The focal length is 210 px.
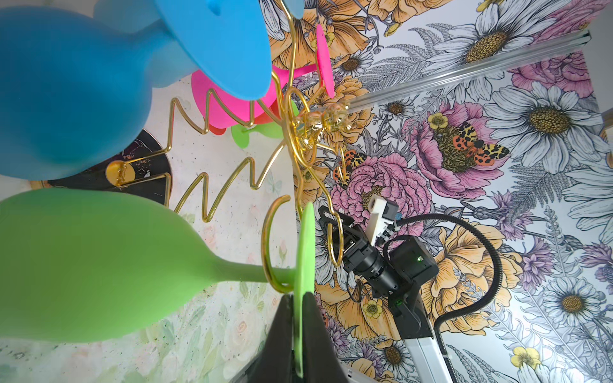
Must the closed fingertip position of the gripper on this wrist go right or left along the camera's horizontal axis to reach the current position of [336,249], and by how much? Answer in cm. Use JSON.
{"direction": "right", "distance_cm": 7.0}

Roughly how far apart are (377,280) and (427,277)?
0.091 meters

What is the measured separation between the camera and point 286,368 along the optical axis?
61mm

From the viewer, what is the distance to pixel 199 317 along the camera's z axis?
405 millimetres

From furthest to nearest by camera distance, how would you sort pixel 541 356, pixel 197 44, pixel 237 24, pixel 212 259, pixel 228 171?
pixel 541 356 > pixel 228 171 > pixel 212 259 > pixel 237 24 > pixel 197 44

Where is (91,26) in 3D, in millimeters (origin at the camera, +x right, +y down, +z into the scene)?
(-99, -71, 103)

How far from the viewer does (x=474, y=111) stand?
0.731m

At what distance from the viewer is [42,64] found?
0.309 ft

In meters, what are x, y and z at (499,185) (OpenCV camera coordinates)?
(0.638, 0.004, 0.683)

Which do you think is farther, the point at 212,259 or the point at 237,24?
the point at 212,259

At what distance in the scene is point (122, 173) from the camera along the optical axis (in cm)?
30.1

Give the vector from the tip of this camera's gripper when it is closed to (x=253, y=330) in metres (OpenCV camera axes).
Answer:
(-0.112, 0.293, 0.448)

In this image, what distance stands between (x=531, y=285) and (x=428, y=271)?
0.508m

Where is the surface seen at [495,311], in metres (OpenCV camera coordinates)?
(0.598, 0.361, 0.654)

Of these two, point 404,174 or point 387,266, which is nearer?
point 387,266

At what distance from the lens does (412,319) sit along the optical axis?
397 mm

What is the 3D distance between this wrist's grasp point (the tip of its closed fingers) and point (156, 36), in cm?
13.1

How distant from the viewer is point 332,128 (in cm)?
18.0

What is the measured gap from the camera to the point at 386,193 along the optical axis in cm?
81.6

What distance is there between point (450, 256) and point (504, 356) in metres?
0.283

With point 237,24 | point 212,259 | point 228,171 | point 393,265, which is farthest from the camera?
point 228,171

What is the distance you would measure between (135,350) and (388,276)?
0.425 meters

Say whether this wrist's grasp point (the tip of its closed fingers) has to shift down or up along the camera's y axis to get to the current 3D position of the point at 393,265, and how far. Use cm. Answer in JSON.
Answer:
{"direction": "down", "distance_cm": 9.6}

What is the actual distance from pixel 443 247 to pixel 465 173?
24.3cm

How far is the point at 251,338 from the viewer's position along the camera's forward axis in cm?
52.6

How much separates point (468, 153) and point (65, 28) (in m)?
0.925

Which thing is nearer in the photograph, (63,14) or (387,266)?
(63,14)
